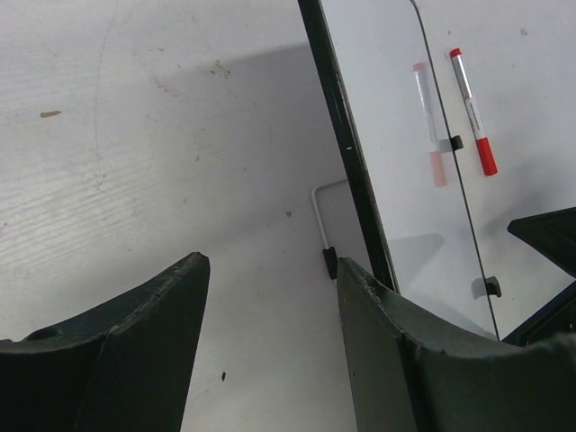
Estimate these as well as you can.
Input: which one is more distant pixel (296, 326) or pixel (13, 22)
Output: pixel (296, 326)
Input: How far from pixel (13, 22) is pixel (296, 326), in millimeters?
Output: 294
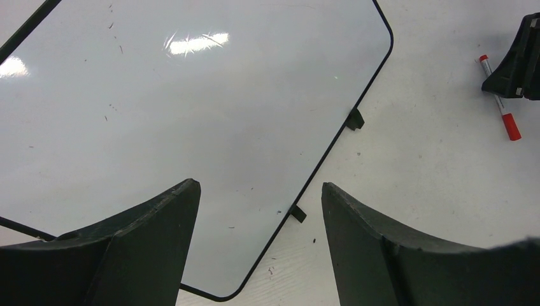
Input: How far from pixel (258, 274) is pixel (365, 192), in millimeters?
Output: 183
